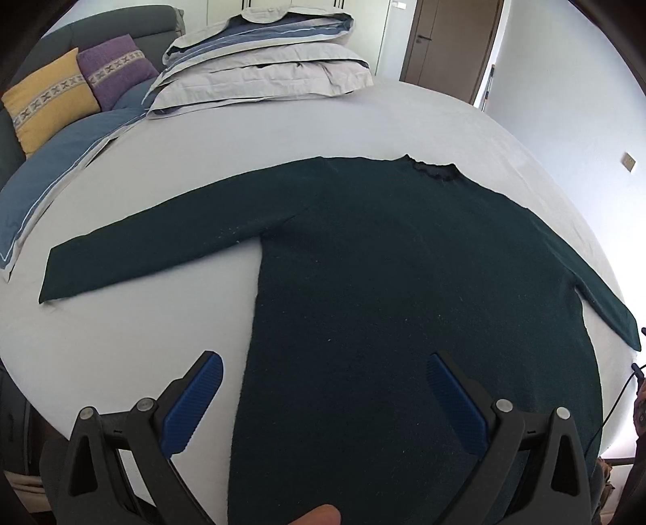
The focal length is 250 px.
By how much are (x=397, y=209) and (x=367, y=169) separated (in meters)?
0.096

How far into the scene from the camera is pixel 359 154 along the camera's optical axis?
387mm

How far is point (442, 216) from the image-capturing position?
305 millimetres

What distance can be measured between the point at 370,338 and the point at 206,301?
0.148 m

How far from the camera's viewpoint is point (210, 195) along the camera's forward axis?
0.286m

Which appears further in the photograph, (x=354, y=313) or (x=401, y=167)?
(x=401, y=167)

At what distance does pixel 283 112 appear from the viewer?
493 millimetres

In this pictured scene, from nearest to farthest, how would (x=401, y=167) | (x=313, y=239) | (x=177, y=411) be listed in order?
1. (x=177, y=411)
2. (x=313, y=239)
3. (x=401, y=167)

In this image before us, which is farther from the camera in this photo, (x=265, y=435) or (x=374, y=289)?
(x=374, y=289)

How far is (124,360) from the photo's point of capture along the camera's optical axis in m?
0.161

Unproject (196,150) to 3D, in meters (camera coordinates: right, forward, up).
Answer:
(-0.230, 0.369, 0.230)

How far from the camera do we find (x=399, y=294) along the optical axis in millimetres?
225

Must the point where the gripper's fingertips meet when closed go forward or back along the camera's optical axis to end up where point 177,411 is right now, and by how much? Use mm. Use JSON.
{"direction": "back", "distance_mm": 65}

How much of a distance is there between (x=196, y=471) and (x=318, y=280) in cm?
19.7

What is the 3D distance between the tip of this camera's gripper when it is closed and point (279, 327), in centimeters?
7.7

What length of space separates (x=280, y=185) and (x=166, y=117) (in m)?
0.579

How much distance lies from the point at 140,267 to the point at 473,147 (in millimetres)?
768

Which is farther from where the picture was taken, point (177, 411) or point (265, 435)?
point (265, 435)

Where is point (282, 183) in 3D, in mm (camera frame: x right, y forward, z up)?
(-53, 307, 121)

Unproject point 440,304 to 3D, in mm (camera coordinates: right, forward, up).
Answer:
(116, 222, -28)

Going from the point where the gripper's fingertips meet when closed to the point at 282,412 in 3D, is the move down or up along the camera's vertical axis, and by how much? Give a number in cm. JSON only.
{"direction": "down", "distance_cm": 6.4}

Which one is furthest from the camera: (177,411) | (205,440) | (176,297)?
(176,297)

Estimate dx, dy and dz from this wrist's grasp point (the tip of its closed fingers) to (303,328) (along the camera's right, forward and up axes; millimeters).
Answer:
(-16, 68, -9)

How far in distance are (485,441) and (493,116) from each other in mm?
3013

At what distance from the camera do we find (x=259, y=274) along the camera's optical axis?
22.8cm

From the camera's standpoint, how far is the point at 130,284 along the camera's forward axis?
8.06 inches

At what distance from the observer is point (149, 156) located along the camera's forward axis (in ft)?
1.203
